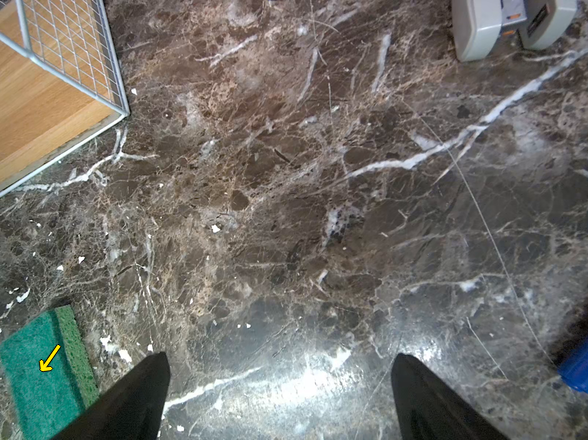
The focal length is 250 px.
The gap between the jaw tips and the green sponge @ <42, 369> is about 10 in.
